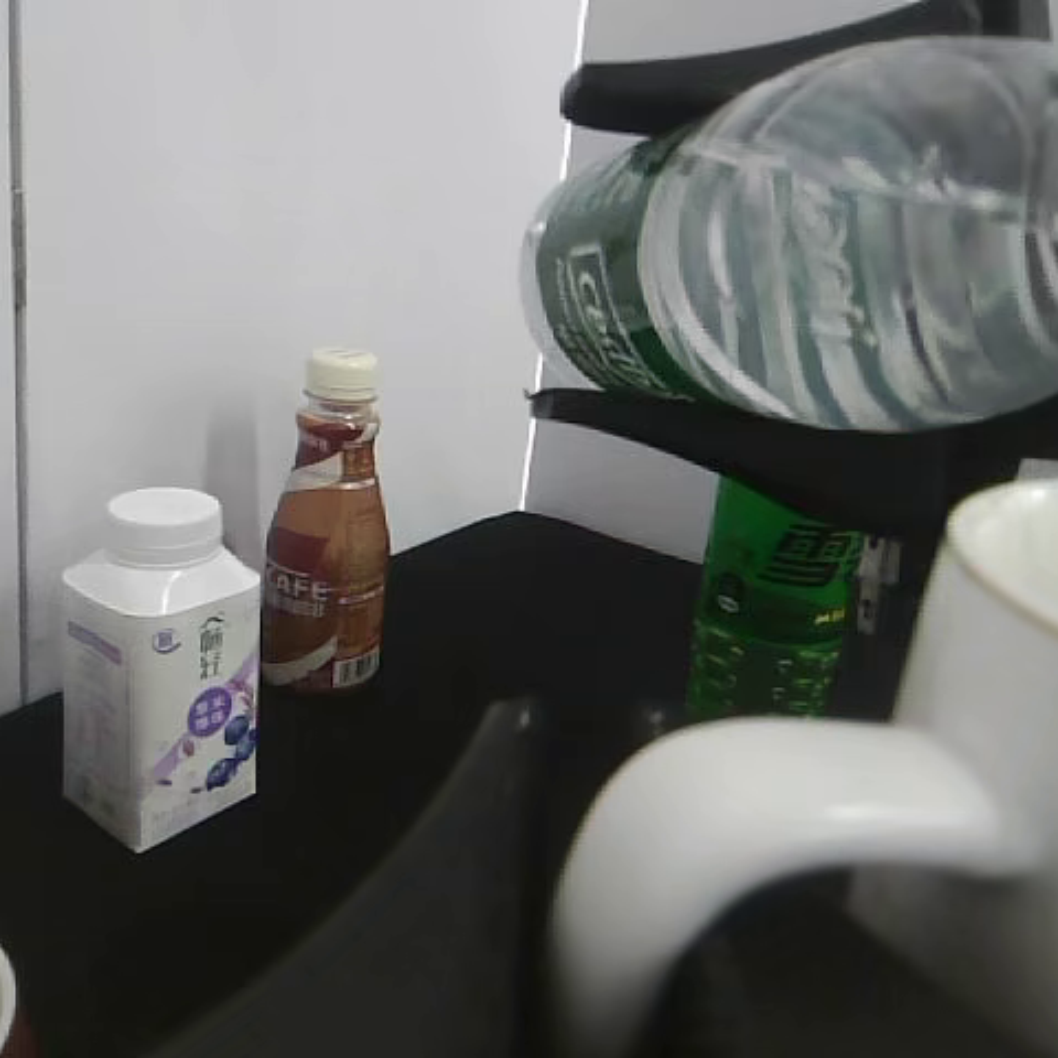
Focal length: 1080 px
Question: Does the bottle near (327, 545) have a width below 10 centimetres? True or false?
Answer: true

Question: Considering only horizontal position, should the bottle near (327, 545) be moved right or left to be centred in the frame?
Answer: right

